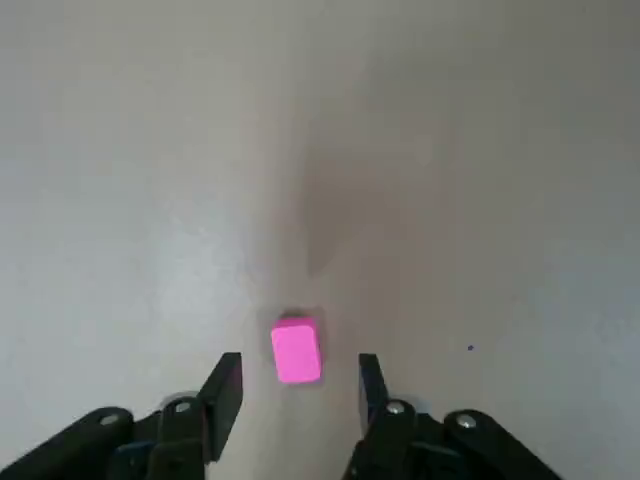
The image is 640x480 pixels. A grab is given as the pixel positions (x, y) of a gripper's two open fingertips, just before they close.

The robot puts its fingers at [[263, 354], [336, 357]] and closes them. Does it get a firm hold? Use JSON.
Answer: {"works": true}

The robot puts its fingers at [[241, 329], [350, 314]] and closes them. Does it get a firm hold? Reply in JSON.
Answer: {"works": true}

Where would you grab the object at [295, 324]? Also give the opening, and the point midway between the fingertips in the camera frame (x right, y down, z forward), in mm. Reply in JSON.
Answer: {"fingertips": [[259, 346], [341, 344]], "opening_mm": 46, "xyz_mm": [-12, 56, 216]}

